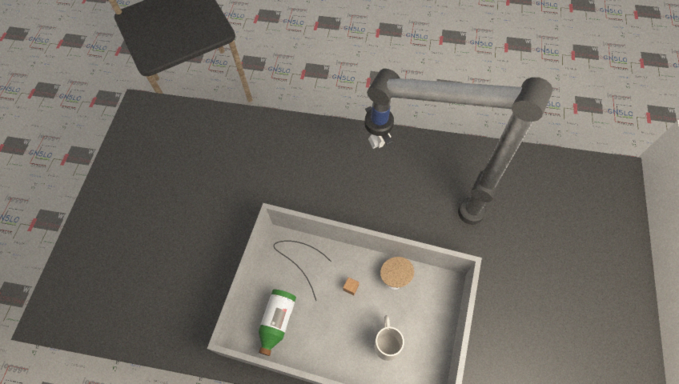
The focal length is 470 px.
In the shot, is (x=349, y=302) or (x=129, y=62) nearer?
(x=349, y=302)

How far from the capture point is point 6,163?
2.344m

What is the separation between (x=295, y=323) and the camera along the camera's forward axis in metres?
1.279

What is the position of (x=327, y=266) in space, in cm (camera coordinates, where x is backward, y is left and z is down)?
(-134.6, 3.3, 21.2)

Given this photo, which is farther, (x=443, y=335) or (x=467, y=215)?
(x=467, y=215)

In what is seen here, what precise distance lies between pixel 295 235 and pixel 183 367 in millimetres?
458

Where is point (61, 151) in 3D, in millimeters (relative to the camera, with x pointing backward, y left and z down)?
(-2366, 1386, -201)

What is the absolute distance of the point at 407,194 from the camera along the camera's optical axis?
4.734 feet

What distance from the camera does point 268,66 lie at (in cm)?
256.8

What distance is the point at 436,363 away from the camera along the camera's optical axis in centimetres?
122.5

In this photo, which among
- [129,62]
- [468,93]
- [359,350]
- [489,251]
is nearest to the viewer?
[468,93]

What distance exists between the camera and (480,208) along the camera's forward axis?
4.354ft

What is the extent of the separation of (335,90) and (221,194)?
3.968 feet

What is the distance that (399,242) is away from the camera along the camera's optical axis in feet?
4.112

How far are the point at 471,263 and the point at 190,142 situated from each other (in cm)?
95.0

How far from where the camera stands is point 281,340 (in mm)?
1236

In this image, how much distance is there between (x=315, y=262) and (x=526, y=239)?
2.007 feet
